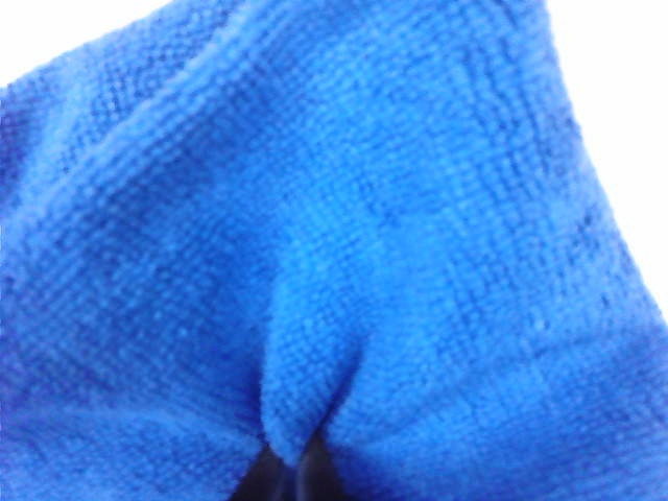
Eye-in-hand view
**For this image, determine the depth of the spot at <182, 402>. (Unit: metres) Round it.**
0.09 m

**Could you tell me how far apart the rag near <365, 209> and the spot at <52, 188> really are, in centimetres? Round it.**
5 cm

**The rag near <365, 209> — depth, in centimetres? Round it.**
8 cm

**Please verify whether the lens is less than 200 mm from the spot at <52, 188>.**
Yep

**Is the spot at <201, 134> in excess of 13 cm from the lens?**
Nope

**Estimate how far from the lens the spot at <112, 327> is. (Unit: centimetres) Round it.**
8 cm

